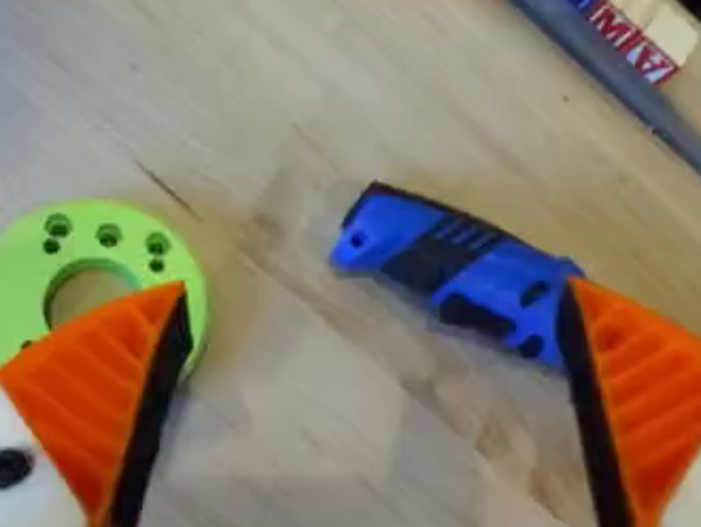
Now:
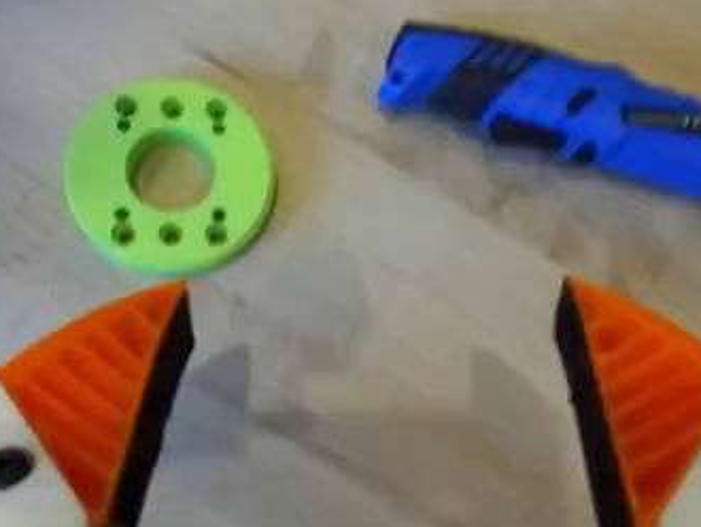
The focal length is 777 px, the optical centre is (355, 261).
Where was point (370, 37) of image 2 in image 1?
[330, 185]
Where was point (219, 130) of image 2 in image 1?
[157, 267]
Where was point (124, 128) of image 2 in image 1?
[50, 250]
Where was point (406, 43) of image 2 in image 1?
[371, 205]
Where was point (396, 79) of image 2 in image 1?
[355, 241]
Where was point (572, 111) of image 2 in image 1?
[525, 302]
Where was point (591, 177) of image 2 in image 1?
[529, 367]
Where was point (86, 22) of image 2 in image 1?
[28, 121]
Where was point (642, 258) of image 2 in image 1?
[568, 457]
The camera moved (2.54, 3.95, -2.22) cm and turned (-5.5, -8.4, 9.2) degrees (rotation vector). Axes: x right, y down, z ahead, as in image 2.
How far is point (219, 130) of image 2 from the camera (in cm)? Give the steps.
Same point in image 1: (157, 267)
Lens distortion: small
Corrected for the turn = (157, 267) rotated by (5.5, 8.4, -9.2) degrees = (272, 215)
Shift in y = 215 - 130 = 85 px
Pixels from centre = 215 - 261 = -46 px
Depth = (focal length * move down - pixels from centre * move ahead) / shift = (777 * 3.95 - (-46) * (-2.22)) / 85 = (3069.15 - 102.12) / 85 = 2967.03 / 85 = 34.9 cm
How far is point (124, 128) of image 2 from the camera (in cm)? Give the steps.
Same point in image 1: (50, 250)
Lens distortion: small
Corrected for the turn = (50, 250) rotated by (5.5, 8.4, -9.2) degrees = (170, 216)
Shift in y = 216 - 128 = 88 px
Pixels from centre = 216 - 261 = -45 px
Depth = (focal length * move down - pixels from centre * move ahead) / shift = (777 * 3.95 - (-45) * (-2.22)) / 88 = (3069.15 - 99.9) / 88 = 2969.25 / 88 = 33.7 cm
